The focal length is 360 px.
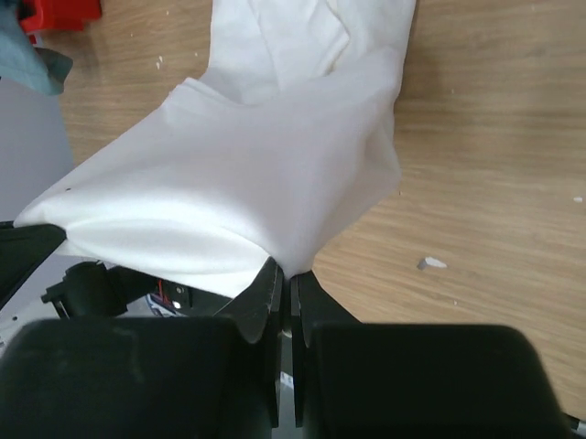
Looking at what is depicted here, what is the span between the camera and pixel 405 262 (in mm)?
302

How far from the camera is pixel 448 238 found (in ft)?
0.894

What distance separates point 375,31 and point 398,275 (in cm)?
19.3

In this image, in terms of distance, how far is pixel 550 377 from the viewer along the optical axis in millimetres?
257

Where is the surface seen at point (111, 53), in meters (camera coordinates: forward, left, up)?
(0.478, 0.247, 0.223)

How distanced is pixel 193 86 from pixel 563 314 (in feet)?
1.086

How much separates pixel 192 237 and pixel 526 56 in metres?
0.217

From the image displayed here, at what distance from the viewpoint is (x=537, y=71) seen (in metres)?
0.207

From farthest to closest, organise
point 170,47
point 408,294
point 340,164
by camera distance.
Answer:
point 170,47, point 408,294, point 340,164

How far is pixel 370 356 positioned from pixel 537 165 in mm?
244

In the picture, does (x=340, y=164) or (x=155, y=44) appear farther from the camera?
(x=155, y=44)

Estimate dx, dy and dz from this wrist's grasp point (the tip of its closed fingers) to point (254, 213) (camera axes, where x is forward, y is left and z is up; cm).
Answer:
(0.6, 1.5, 2.0)

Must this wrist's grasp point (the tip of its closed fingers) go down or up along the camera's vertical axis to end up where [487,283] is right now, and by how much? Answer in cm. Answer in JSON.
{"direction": "down", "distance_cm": 3.0}

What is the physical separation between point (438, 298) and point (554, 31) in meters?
0.197

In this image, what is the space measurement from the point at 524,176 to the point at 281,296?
0.674 feet

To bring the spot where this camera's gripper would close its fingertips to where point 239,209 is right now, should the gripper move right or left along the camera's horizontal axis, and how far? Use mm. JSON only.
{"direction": "left", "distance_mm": 22}

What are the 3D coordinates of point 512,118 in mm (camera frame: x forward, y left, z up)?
(223, -137, 63)

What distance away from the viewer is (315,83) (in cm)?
26.2

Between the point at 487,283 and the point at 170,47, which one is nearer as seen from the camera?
the point at 487,283

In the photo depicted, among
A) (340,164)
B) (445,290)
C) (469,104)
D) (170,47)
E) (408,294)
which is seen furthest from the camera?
(170,47)

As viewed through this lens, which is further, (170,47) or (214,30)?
(170,47)

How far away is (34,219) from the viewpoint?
0.778ft

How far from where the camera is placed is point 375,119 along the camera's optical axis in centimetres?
20.6

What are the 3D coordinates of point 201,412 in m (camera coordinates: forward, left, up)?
(0.030, 0.008, -0.016)

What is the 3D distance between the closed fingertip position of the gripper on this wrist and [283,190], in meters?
0.036

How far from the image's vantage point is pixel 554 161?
216 mm

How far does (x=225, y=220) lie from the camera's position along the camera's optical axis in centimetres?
16.0
